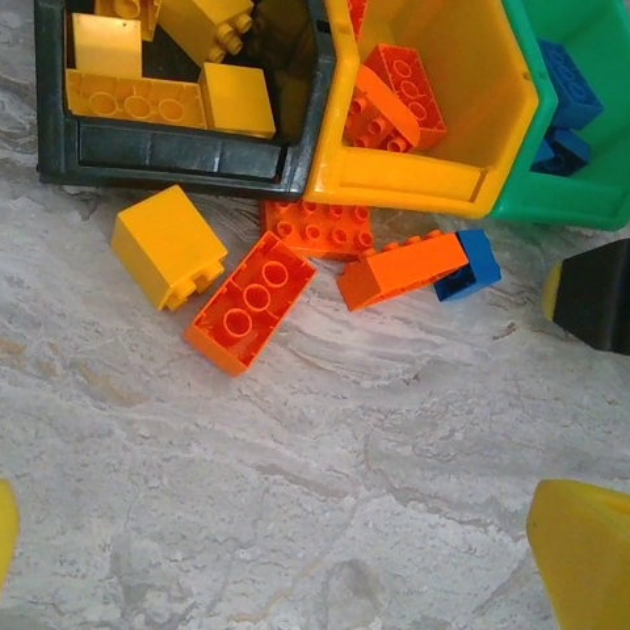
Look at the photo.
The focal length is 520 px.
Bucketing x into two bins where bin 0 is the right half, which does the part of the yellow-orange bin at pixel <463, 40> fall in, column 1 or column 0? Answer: Column 0.
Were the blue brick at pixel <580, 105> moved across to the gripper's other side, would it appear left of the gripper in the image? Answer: Yes.
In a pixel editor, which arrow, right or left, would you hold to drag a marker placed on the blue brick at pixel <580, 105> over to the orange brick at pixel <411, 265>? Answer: Left.
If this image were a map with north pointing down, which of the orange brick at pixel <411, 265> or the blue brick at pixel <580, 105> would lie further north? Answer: The orange brick.
